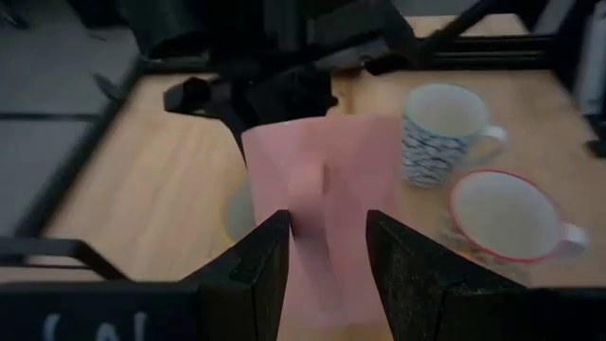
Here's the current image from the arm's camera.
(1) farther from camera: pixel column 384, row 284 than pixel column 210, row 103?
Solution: No
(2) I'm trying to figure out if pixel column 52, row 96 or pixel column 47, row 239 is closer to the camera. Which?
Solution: pixel column 47, row 239
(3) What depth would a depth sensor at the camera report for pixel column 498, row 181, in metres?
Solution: 0.271
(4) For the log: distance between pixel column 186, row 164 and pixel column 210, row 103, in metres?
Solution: 0.273
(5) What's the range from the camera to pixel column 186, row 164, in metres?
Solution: 0.446
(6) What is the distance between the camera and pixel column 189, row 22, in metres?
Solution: 0.139
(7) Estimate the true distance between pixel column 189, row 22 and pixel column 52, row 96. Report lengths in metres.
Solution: 2.564
